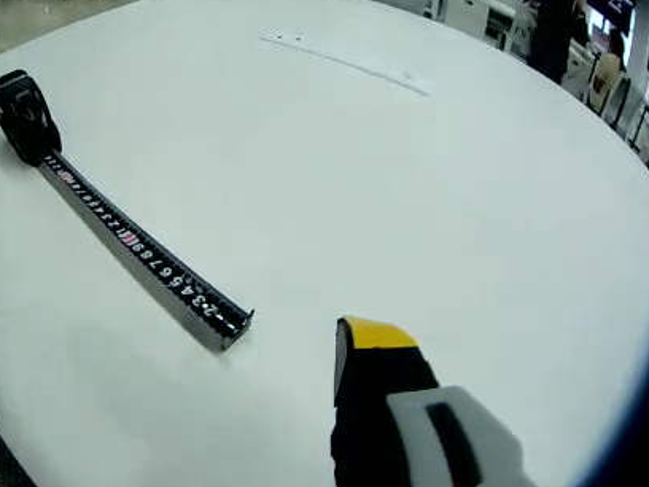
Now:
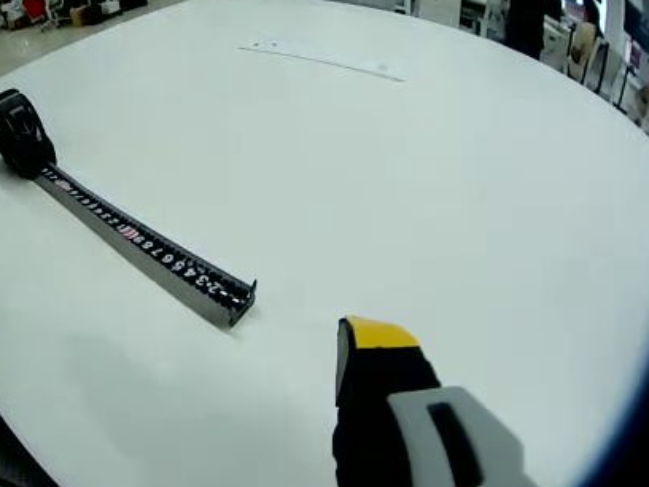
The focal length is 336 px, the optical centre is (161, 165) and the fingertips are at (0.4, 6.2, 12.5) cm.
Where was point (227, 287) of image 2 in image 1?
[223, 311]
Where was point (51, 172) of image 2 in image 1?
[54, 161]
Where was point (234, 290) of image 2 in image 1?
[230, 315]
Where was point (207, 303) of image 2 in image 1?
[201, 326]
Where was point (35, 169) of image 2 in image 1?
[38, 156]
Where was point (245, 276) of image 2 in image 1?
[243, 303]
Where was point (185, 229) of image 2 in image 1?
[187, 240]
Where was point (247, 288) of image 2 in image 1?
[244, 315]
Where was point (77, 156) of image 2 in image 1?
[80, 142]
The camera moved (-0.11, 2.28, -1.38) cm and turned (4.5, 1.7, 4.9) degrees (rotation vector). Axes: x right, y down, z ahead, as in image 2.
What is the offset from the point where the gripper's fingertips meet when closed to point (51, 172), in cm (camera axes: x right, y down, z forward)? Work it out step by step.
Match in image 1: (54, 161)
Lens distortion: small
Without the rotation = (54, 161) rotated by (-4.5, -1.7, -4.9) degrees = (44, 197)
Parallax in y = 197 - 172 = 25 px
Pixels from centre = 197 - 165 = 32 px
Depth = (focal length × move down - pixels from centre × move ahead) / parallax = (336 × 2.28 - 32 × (-1.38)) / 25 = (766.08 - (-44.16)) / 25 = 810.24 / 25 = 32.4 cm
Right of the camera ≈ -11.0 cm
Down from the camera ≈ 0.7 cm
From the fingertips = (right, down, depth) - fingertips = (-11.0, 0.7, 32.4) - (0.4, 6.2, 12.5) = (-11.4, -5.5, 19.9) cm
Would closing now pinch that exact spot? no
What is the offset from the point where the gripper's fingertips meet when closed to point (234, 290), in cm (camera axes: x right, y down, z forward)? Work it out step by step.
Match in image 1: (230, 315)
Lens distortion: too large to triangulate
Depth ≈ 18.5 cm
Right of the camera ≈ 4.3 cm
Down from the camera ≈ 7.3 cm
From the fingertips = (right, down, depth) - fingertips = (4.3, 7.3, 18.5) - (0.4, 6.2, 12.5) = (3.9, 1.1, 6.0) cm
Would closing now pinch that exact spot? no
